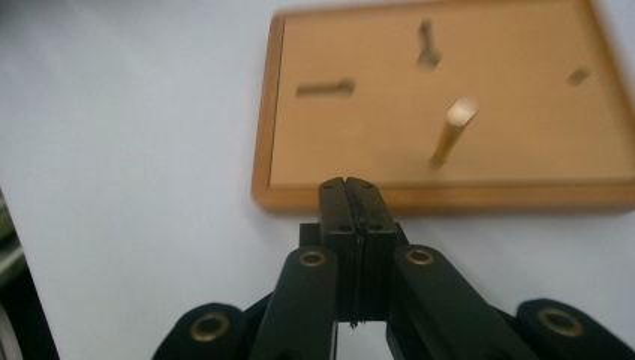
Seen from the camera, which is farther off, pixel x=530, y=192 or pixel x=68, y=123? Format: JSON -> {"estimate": "pixel x=68, y=123"}
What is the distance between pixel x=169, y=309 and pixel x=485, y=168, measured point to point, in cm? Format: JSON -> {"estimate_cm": 15.7}
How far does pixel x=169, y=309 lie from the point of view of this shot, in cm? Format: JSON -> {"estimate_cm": 15.0}
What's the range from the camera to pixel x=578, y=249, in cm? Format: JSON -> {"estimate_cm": 14.0}
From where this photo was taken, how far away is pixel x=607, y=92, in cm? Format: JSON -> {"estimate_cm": 15.3}
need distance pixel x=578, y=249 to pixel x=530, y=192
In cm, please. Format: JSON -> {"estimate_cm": 3.2}
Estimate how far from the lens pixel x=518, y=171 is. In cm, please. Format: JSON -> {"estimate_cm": 14.3}
